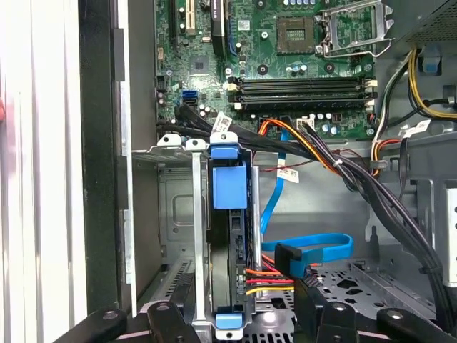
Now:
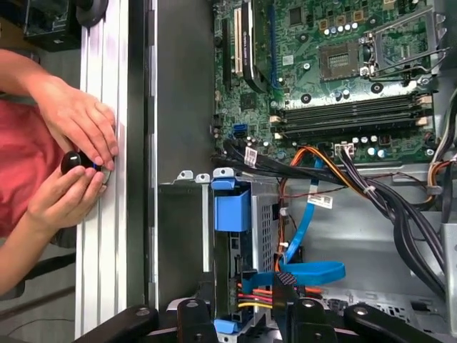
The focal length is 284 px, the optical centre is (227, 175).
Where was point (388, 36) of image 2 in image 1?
[340, 19]
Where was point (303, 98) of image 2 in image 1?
[260, 68]
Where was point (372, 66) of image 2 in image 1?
[326, 46]
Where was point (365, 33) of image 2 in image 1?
[320, 12]
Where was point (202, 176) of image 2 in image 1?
[194, 141]
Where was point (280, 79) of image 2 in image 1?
[238, 45]
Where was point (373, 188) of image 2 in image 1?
[340, 161]
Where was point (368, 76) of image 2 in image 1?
[323, 54]
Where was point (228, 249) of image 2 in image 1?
[227, 229]
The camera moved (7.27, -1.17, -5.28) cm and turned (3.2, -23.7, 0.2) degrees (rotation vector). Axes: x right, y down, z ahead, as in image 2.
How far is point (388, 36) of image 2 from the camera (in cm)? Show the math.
Match in image 1: (340, 19)
Lens distortion: small
Corrected for the turn = (340, 19) rotated by (-3.2, 23.7, -0.2) degrees = (506, -6)
Shift in x = 506 - 388 = 118 px
Pixels from centre = 506 - 227 = 279 px
Depth = (focal length * move right - pixels from centre * move ahead) / shift = (284 * 7.27 - 279 * (-5.28)) / 118 = (2064.68 - (-1473.12)) / 118 = 3537.8 / 118 = 30.0 cm
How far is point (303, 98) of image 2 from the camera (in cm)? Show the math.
Match in image 1: (260, 68)
Lens distortion: small
Corrected for the turn = (260, 68) rotated by (-3.2, 23.7, -0.2) degrees = (390, 71)
Shift in x = 390 - 303 = 87 px
Pixels from centre = 390 - 227 = 163 px
Depth = (focal length * move right - pixels from centre * move ahead) / shift = (284 * 7.27 - 163 * (-5.28)) / 87 = (2064.68 - (-860.64)) / 87 = 2925.32 / 87 = 33.6 cm
